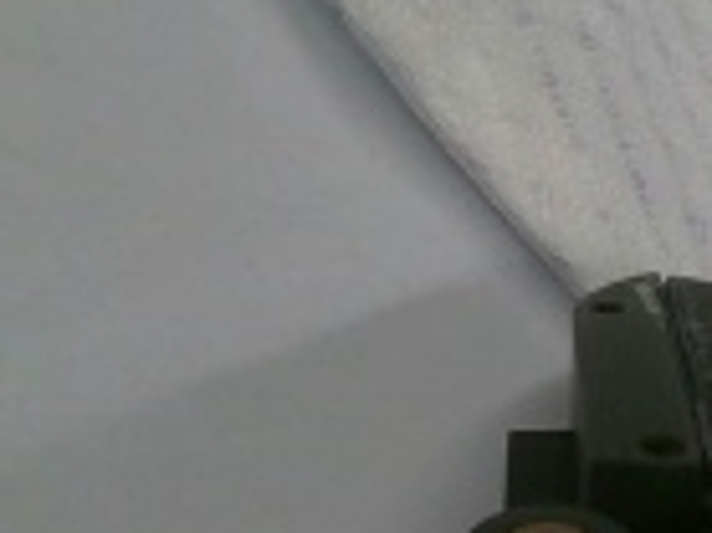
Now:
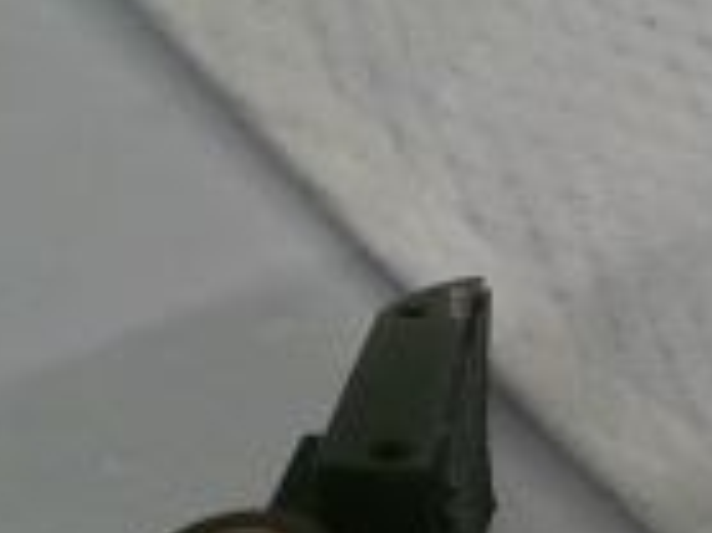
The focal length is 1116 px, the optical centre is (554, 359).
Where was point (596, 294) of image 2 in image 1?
out of view
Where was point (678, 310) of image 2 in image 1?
out of view
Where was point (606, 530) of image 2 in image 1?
out of view
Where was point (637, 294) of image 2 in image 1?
out of view
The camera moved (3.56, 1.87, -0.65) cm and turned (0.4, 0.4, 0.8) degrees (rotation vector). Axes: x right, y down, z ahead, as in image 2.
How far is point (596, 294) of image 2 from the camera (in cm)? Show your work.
Same point in image 1: out of view, so can't triangulate
Depth by eye ≈ 12.9 cm
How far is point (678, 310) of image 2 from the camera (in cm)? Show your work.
Same point in image 1: out of view, so can't triangulate
Depth by eye ≈ 13.1 cm
